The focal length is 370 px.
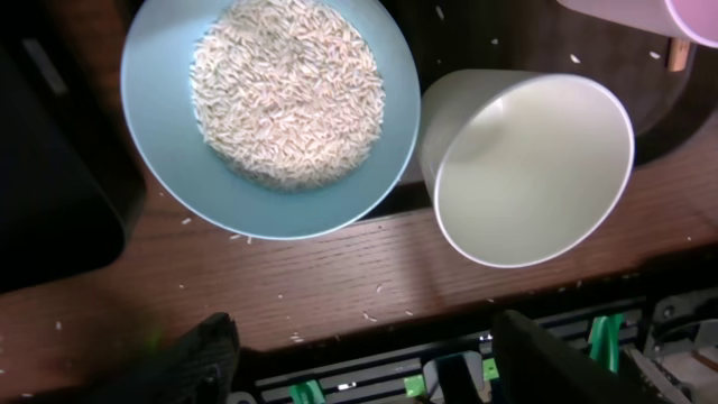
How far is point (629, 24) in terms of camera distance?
0.462ft

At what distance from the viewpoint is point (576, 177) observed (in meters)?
0.153

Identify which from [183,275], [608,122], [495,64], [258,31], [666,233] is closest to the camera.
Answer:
[608,122]

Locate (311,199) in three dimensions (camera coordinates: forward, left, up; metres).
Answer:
(0.195, 0.027, 0.002)

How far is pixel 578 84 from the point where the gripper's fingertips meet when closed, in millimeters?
106

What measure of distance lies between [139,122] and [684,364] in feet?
1.401

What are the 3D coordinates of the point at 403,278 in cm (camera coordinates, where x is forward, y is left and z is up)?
(26.3, -3.0, -5.5)

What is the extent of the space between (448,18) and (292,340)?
24.3 cm

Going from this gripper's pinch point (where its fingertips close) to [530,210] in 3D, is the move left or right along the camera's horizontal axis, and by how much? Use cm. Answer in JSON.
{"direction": "right", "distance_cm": 7.7}

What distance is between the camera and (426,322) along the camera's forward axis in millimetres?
286

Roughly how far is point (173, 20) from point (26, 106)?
107 mm

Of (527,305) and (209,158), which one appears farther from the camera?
(527,305)

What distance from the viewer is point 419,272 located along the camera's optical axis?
261 millimetres

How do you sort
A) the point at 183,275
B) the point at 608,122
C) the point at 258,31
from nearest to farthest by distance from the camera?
the point at 608,122
the point at 258,31
the point at 183,275

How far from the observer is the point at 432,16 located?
0.588 feet

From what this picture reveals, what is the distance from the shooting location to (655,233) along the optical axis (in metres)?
0.265

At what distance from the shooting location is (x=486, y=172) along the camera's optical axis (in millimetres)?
185

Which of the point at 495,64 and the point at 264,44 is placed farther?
the point at 495,64

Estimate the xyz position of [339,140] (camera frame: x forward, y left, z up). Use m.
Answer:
(0.190, 0.012, 0.032)

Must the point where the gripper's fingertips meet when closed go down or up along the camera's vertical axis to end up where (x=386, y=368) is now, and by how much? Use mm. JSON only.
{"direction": "down", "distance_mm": 95}

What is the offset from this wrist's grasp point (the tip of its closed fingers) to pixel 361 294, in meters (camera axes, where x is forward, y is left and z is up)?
(0.171, -0.001, -0.033)

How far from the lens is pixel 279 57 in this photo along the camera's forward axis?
0.567 ft

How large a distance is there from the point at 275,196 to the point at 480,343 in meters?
0.194

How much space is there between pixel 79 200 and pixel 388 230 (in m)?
0.184

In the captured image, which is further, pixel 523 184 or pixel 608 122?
pixel 523 184

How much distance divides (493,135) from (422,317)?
0.156 metres

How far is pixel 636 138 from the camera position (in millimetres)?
220
